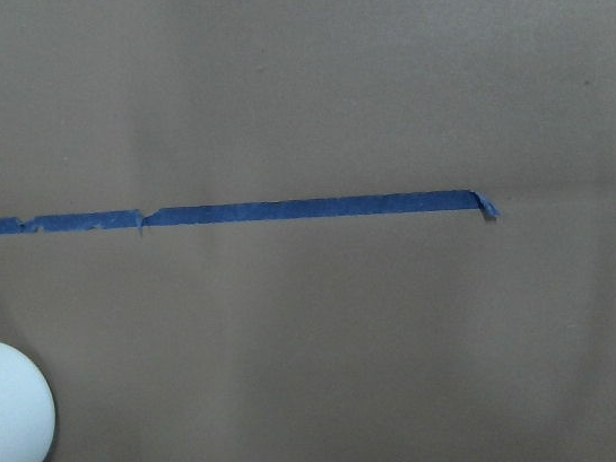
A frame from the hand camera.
> depth of the surface at column 526, row 253
Report lengths in centimeters. Roughly is fine.
26 cm
> What is the depth value of the surface at column 306, row 200 (centimeters)? Roughly is fine.
28 cm
> Distance from camera to the surface at column 52, row 436: does it exceed 16 cm?
yep
> Give me the range from the camera to the surface at column 543, row 206. Report lengths in centimeters. Roughly is fine.
26 cm
> dist the surface at column 263, row 317 to the surface at column 526, row 253 (centimeters)? Roughly is fine.
14 cm
> Looking at this photo, what's the depth of the surface at column 269, row 288 (centimeters)? Roughly is fine.
28 cm
